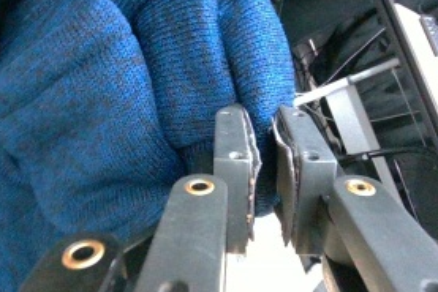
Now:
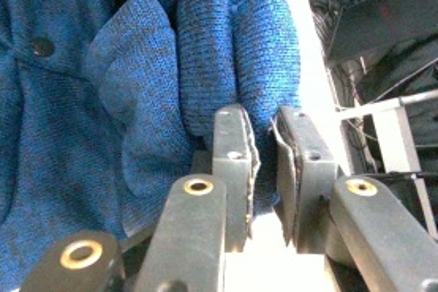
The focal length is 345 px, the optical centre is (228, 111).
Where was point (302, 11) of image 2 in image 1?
hidden
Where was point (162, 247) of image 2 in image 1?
on the gripper
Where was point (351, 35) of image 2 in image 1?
[295, 20]
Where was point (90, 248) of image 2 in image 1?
on the gripper
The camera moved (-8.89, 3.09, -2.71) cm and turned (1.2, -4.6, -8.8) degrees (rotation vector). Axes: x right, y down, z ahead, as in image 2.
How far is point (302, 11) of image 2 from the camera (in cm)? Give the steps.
Match in image 1: hidden, so can't triangulate
Estimated depth ≈ 47.4 cm
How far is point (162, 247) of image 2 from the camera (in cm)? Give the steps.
Match in image 1: it moves with the camera, so can't triangulate
Estimated depth ≈ 5.6 cm
